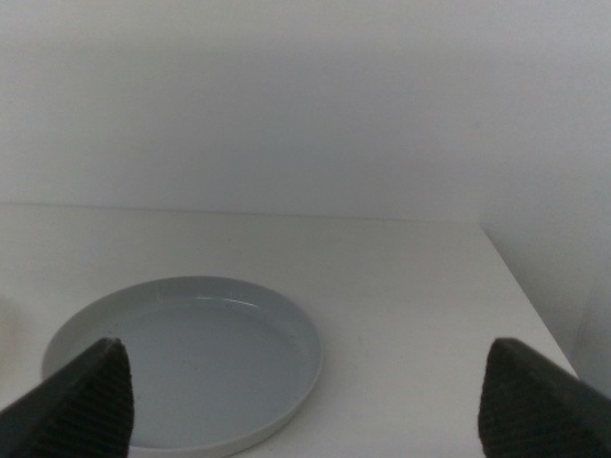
Query: Give me the range from the camera to the grey bowl located at 182,363.
Options: 39.8 centimetres | 18.6 centimetres | 85.2 centimetres | 8.7 centimetres
Result: 39.8 centimetres
Query: Could you estimate how far the point at 558,195 is from the camera?
Options: 17.8 centimetres | 34.2 centimetres | 65.6 centimetres
Result: 65.6 centimetres
Query: Which one's nearer, the point at 50,185 or the point at 329,365?
Options: the point at 50,185 | the point at 329,365
Result: the point at 329,365
Query: Which one is less deep in the scene, the point at 439,345 or the point at 341,33?
Options: the point at 341,33 | the point at 439,345
Result: the point at 439,345
Query: Estimate how far from the lens the point at 345,110 is.
Options: 91.0 centimetres | 60.9 centimetres
Result: 60.9 centimetres
Query: The grey bowl located at 182,363 and the point at 390,174: distance?
Options: 64.9 centimetres | 33.9 centimetres | 124.5 centimetres
Result: 33.9 centimetres
Query: Estimate how far from the lens the point at 390,174 is.
Options: 64.1 centimetres | 91.4 centimetres
Result: 64.1 centimetres
